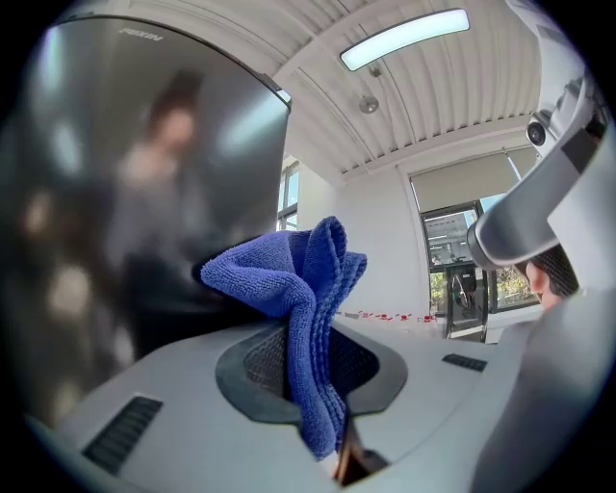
### Are the camera and the cloth near (300, 288) separated by more than 0.17m? (yes/no)
No

### Can you tell how far the spot at pixel (301, 200) is from the camera in metres? Answer in a sentence.
Its depth is about 3.44m.

### From the spot at pixel (372, 203), how far is the cloth near (300, 288) in metres? Tell me briefly.
Best guess: 2.52m.

